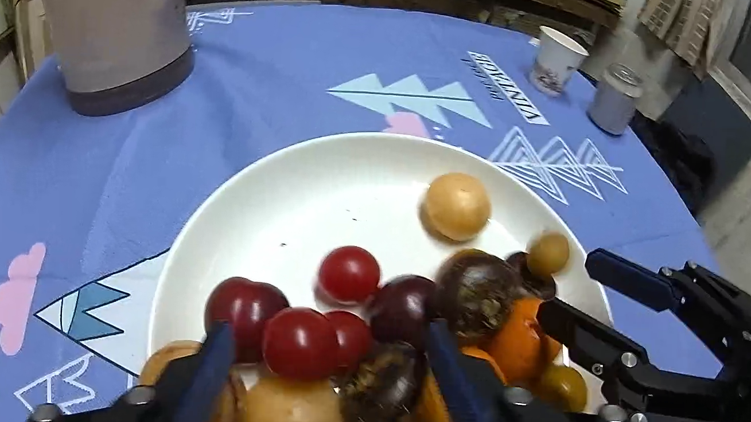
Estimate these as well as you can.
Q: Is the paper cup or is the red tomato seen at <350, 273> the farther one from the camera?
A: The paper cup
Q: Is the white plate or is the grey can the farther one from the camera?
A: The grey can
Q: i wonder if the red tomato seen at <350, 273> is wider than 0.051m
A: No
